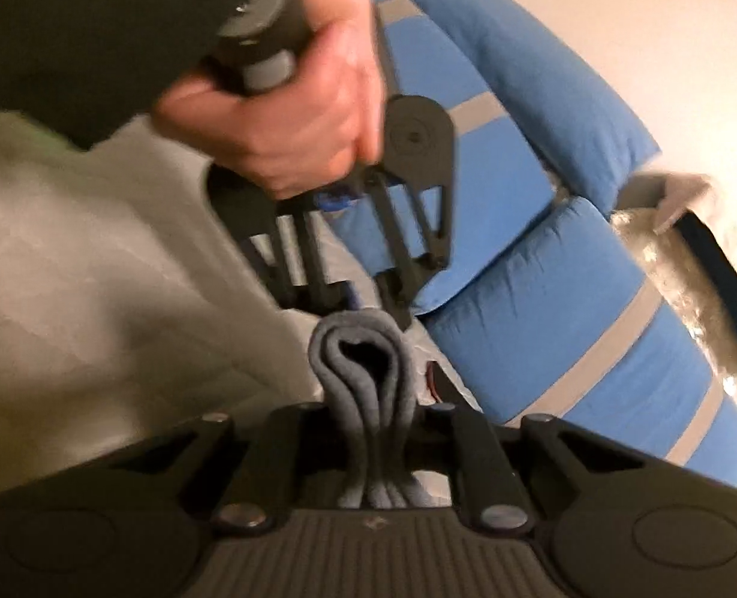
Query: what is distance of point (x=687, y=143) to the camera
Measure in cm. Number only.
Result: 76.3
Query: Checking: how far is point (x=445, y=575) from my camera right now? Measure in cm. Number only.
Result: 4.5
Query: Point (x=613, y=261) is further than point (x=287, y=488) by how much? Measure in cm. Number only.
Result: 50.6
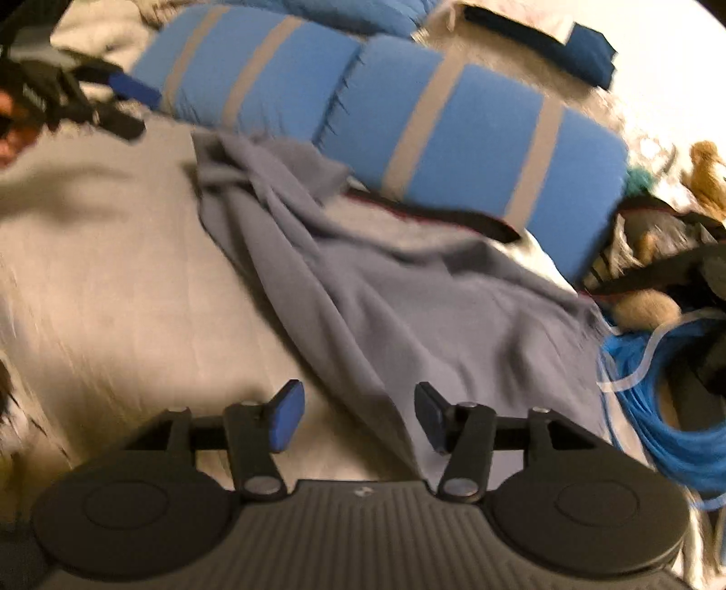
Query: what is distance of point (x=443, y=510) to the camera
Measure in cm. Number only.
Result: 5.0
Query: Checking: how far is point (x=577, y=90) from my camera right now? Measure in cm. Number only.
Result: 43.4
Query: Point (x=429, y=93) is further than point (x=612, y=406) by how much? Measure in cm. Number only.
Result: 22.0
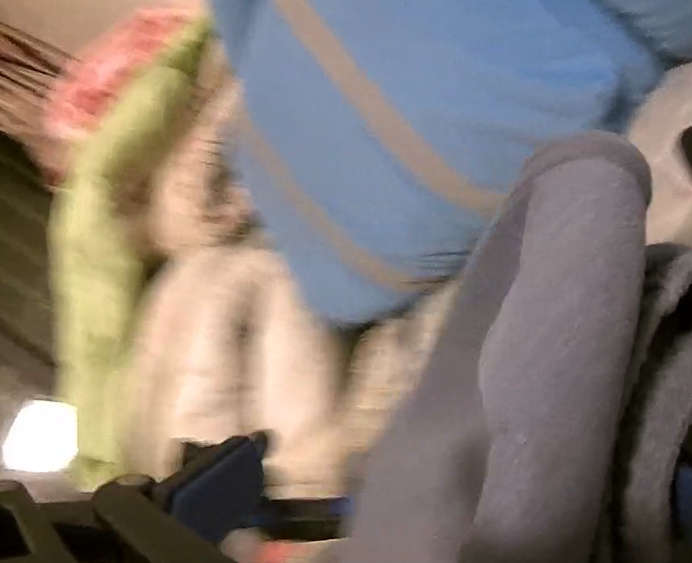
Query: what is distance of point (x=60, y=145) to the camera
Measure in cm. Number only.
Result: 104.4
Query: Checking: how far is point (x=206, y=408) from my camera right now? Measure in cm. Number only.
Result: 76.1
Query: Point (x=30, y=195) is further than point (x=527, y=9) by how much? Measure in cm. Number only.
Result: 160.3
